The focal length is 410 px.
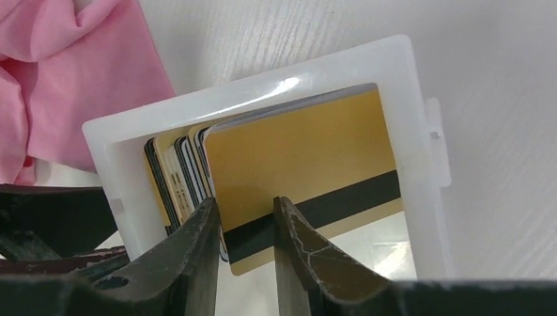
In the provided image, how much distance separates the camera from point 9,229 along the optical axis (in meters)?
0.199

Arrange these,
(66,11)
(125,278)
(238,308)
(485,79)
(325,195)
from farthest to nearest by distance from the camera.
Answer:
(238,308) → (66,11) → (485,79) → (325,195) → (125,278)

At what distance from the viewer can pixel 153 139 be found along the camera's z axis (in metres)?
0.157

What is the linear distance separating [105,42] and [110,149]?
10.2 cm

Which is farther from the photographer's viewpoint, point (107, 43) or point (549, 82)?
point (107, 43)

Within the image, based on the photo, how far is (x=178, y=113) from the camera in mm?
134

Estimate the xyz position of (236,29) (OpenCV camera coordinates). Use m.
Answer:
(-0.021, -0.064, 0.201)

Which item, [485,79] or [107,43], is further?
[107,43]

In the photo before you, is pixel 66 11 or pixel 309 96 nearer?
pixel 309 96

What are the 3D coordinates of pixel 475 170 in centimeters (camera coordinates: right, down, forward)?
(8.7, 0.6, 18.6)

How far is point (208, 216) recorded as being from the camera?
0.118 m

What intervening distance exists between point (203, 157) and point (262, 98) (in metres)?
0.034

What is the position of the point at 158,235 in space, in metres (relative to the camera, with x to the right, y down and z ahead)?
(-0.049, 0.031, 0.162)

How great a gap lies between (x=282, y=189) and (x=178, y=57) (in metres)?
0.110

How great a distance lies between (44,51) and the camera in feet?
0.738

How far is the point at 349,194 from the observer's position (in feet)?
0.493

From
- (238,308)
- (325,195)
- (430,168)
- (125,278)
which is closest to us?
(125,278)

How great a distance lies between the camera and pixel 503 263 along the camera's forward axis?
195 mm

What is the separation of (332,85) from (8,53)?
0.204 m

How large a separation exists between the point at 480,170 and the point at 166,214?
0.138 metres

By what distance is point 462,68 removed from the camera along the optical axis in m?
0.176

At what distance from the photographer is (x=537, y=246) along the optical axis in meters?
0.188
